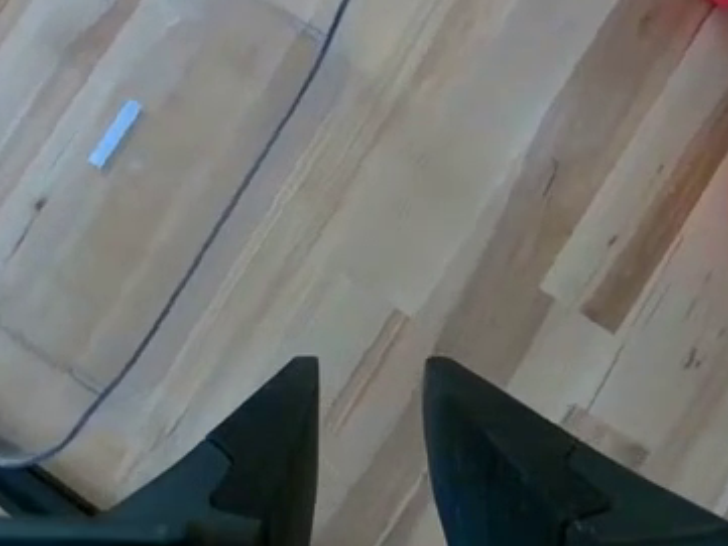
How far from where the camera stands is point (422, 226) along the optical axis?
344 millimetres

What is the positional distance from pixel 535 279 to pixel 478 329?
3.9 centimetres

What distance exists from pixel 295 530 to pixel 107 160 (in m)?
0.318

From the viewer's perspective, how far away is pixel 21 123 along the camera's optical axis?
1.159ft

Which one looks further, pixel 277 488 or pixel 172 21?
pixel 172 21

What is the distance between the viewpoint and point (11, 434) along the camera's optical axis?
33.6 cm

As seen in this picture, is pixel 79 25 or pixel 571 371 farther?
pixel 79 25

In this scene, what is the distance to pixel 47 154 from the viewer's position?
351mm

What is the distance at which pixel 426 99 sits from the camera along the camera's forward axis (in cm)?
35.0

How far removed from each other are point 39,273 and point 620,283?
30.7 cm

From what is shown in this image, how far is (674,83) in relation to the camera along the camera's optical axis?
349 millimetres

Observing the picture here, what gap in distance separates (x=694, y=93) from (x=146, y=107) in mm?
291

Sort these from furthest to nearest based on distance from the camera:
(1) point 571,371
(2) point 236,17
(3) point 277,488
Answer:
(2) point 236,17 → (1) point 571,371 → (3) point 277,488

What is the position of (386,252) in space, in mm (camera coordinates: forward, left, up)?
(343, -11, 10)

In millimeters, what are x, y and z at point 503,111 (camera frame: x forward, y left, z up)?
(349, -72, 85)

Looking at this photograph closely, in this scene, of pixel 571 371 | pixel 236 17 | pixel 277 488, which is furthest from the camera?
pixel 236 17

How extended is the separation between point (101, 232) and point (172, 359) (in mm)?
80

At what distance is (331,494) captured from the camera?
33.1cm

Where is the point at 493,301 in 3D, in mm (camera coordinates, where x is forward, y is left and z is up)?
(339, -65, -14)

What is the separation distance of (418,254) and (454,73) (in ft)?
0.326

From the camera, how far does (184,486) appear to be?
0.206 ft

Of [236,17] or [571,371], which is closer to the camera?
[571,371]

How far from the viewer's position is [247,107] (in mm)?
352
